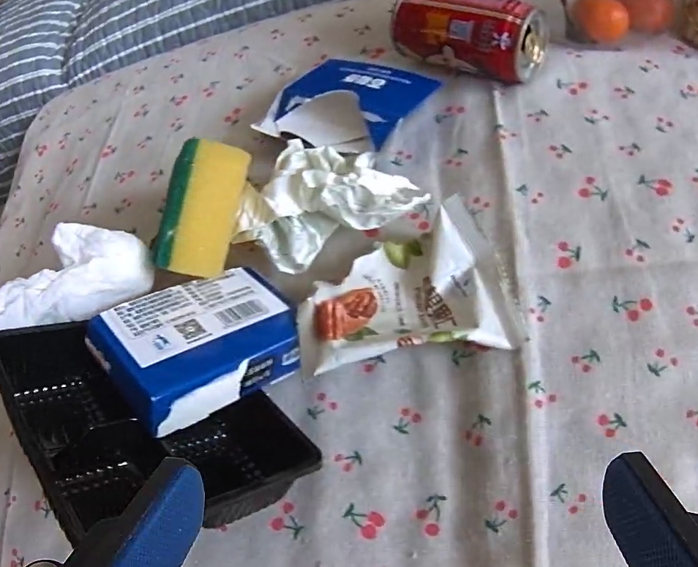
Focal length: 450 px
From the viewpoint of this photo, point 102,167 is 39.2 centimetres away.
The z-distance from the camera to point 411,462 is 22.5 centimetres.
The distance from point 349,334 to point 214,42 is 32.7 centimetres.
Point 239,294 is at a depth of 25.6 centimetres.
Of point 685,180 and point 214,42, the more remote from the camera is point 214,42.
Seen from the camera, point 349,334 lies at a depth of 23.6 centimetres.
